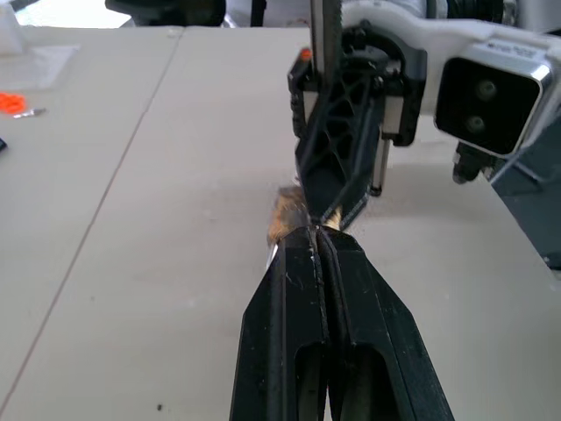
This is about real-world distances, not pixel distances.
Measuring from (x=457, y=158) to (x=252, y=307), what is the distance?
15.5cm

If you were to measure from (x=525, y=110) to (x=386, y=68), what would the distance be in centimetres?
5.7

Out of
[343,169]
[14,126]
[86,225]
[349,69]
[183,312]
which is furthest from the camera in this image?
[14,126]

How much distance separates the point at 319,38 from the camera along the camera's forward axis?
0.446 ft

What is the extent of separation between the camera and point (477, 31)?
14.7 centimetres

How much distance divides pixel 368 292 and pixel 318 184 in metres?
0.054

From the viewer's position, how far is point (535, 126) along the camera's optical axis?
14.4 cm

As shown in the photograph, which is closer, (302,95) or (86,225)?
(302,95)

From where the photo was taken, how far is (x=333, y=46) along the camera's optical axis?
0.138 metres

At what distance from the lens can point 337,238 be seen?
81mm

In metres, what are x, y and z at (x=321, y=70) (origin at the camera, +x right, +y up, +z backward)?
(0.017, 0.060, -0.144)

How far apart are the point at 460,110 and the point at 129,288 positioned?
0.241m

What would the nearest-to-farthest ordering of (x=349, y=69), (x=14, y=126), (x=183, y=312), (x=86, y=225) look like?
(x=349, y=69), (x=183, y=312), (x=86, y=225), (x=14, y=126)

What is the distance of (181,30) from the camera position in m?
0.640

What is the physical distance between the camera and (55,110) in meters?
0.428

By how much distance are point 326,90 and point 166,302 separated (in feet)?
0.610

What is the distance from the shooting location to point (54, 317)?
0.238 m

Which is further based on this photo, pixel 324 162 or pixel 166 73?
pixel 166 73

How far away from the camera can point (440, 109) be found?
0.157m

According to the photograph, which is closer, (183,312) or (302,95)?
(302,95)

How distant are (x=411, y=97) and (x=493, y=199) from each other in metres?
0.244

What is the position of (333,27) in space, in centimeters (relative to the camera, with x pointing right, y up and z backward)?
(2.1, 7.2, -13.3)

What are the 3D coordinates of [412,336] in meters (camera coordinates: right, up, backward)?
(0.024, -0.022, -0.061)
